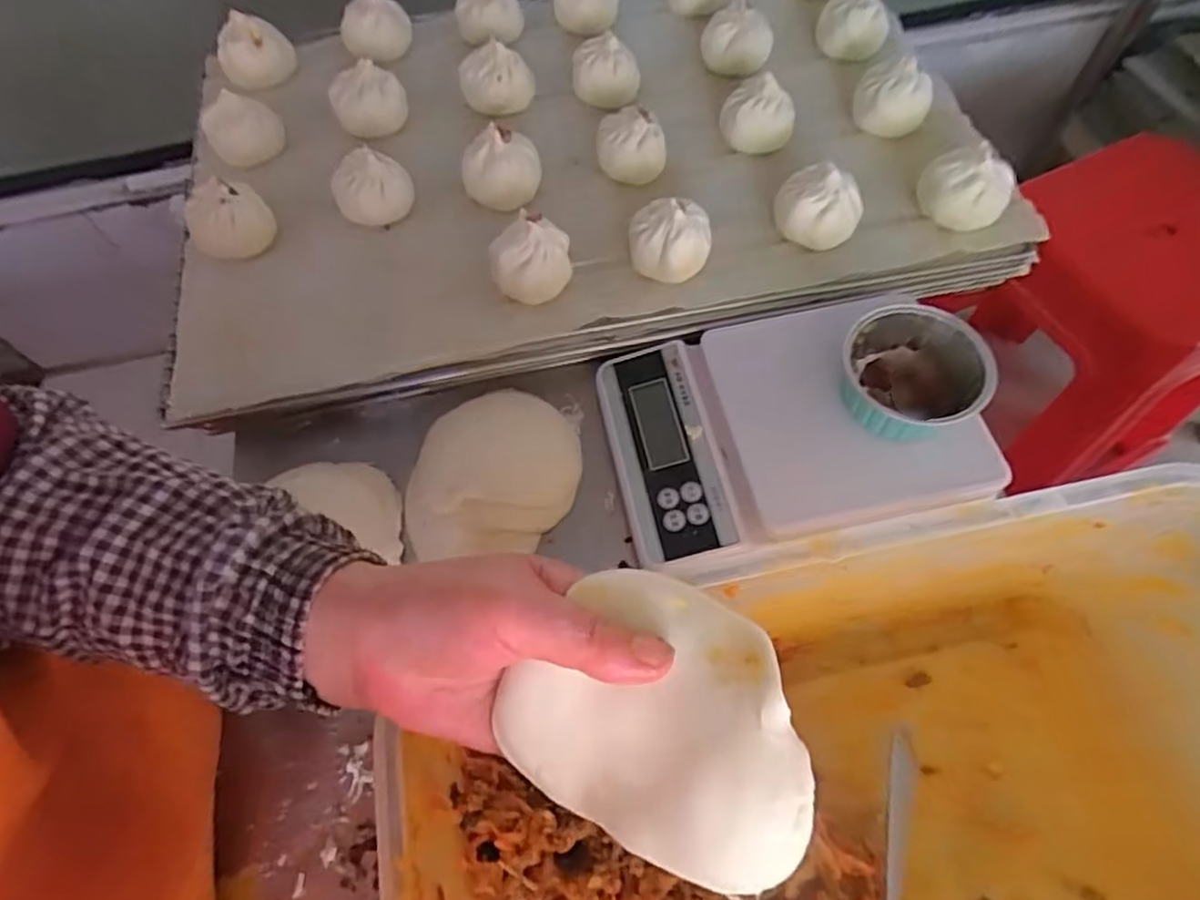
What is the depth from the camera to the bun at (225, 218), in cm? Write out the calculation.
Edges: (184, 218), (275, 218)
Physical size across the view ≈ 6.4 cm
Apparent size = 275 − 184 = 91 px
Focal length ≈ 680 px
Distance from the camera = focal length × physical size / apparent size = 680 × 6.4 / 91 = 47.8 cm
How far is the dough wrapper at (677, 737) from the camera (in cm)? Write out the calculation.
Edges: (507, 669), (801, 863)
Physical size across the view ≈ 11.5 cm
Apparent size = √((801 − 507)² + (863 − 669)²) = 352 px
Distance from the camera = focal length × physical size / apparent size = 680 × 11.5 / 352 = 22.2 cm
